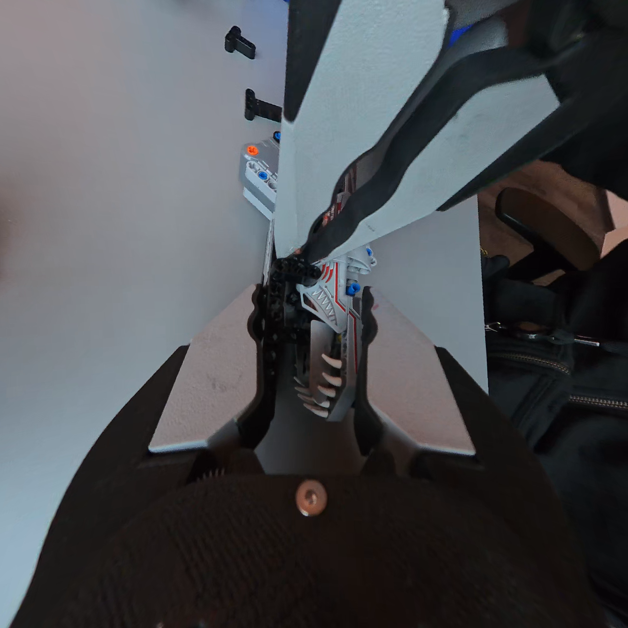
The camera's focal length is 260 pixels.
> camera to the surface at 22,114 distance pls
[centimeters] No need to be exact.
15 centimeters
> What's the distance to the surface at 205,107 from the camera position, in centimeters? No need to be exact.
20 centimeters
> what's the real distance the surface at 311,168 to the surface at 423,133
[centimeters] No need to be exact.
3 centimeters
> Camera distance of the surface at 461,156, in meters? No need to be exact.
0.08 meters
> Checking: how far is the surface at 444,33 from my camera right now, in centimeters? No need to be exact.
6 centimeters
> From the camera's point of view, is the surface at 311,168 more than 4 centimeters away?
yes
